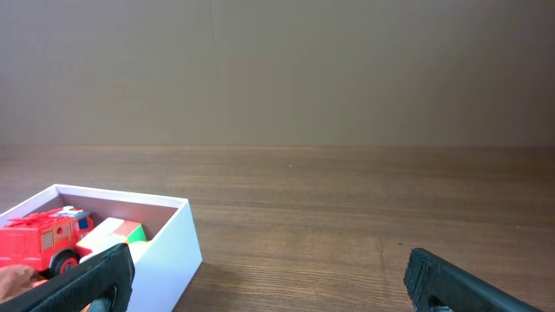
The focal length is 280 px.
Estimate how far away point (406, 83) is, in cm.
53.5
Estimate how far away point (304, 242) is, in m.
0.36
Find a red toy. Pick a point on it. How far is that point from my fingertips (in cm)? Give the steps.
Where the fingertips would meet: pixel (274, 258), depth ≈ 9.5 cm
Red toy: pixel (41, 237), depth ≈ 27.2 cm
Ahead = object depth − fingertip depth = 27.2 − 9.5 = 17.7 cm
Right of the fingertips ≈ -22.8 cm
Down from the fingertips ≈ 4.5 cm
Distance = √(ahead² + right² + down²) = √(17.7² + (-22.8)² + 4.5²) = 29.2 cm
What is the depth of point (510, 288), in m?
0.29
